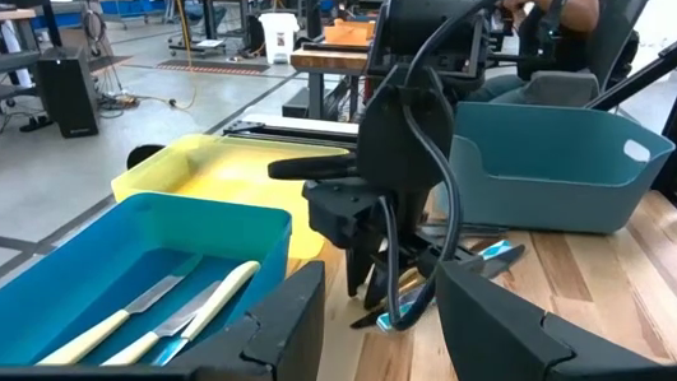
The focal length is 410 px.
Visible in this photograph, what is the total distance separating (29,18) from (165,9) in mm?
2618

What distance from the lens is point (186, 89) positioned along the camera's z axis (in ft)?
14.35

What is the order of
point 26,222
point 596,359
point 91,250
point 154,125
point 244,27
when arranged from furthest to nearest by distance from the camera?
point 244,27, point 154,125, point 26,222, point 91,250, point 596,359

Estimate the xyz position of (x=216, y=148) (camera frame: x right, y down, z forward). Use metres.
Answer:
(-0.189, -0.064, 0.647)

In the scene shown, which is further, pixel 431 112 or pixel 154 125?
pixel 154 125

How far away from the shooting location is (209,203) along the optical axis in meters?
0.44

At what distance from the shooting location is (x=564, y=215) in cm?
50.4

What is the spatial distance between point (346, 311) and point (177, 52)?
5.84 meters

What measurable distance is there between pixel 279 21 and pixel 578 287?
515.3 cm

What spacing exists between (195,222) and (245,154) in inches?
8.62

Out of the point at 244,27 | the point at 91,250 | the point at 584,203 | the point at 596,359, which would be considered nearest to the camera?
the point at 596,359

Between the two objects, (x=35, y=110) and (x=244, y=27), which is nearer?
(x=35, y=110)

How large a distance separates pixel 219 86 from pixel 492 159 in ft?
14.02

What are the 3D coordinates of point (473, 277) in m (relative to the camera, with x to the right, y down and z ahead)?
(0.031, 0.020, 0.092)

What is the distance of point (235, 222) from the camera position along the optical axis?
17.32 inches

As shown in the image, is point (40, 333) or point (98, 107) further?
point (98, 107)

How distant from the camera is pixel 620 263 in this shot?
0.47 meters

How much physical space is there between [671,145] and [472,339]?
52.9cm

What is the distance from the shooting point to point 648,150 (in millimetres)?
516

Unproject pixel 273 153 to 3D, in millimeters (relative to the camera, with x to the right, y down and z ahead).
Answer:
(-100, -56, 646)

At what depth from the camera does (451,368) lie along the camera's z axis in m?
0.34

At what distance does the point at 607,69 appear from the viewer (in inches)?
68.55

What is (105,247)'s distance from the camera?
430 millimetres
